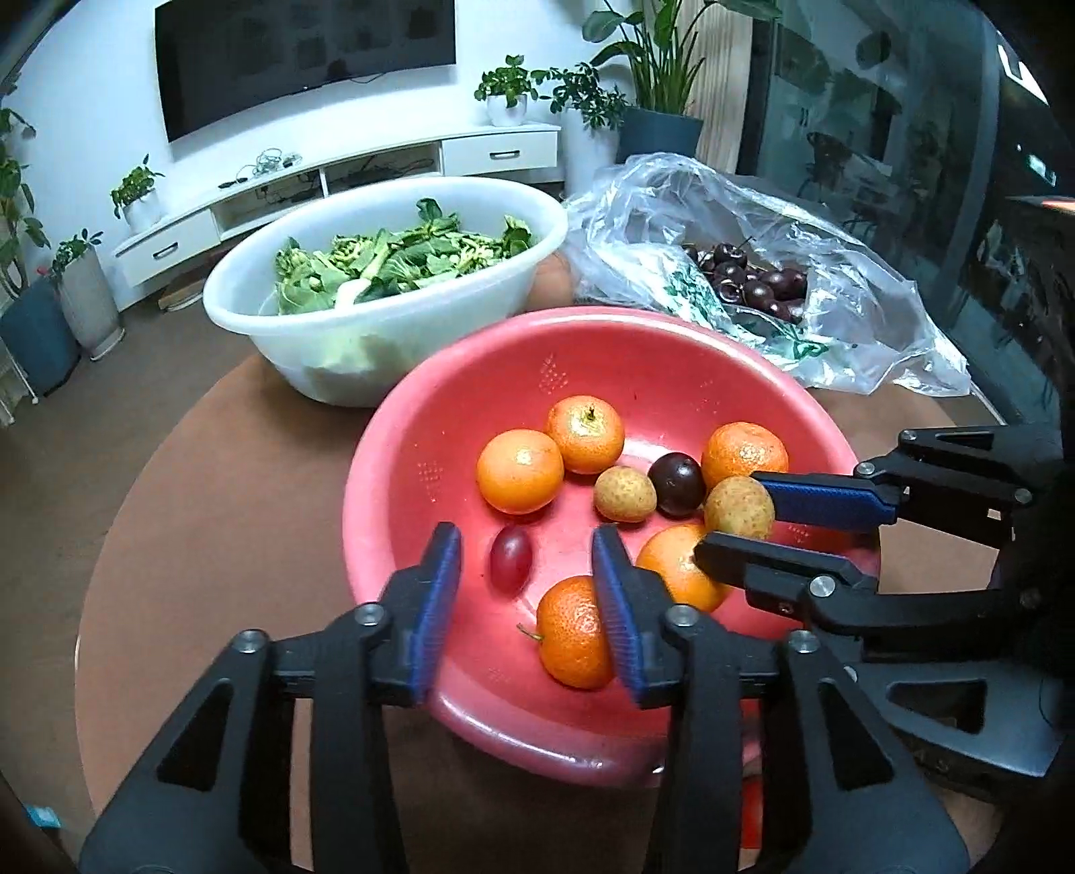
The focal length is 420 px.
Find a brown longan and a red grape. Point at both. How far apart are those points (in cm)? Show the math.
Brown longan: pixel (738, 508), depth ~ 14.2 cm
Red grape: pixel (511, 559), depth ~ 17.0 cm
Gap in the image plane ~ 9.0 cm
Depth gap = 17.0 - 14.2 = 2.8 cm
Distance = sqrt(gap in the image plane**2 + depth gap**2) = sqrt(9.0**2 + 2.8**2) = 9.4 cm
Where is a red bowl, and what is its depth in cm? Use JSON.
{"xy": [604, 364], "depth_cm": 22.2}
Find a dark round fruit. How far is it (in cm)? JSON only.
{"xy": [678, 474], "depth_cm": 19.3}
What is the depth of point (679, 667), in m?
0.066
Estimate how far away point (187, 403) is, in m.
1.059
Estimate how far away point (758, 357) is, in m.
0.196
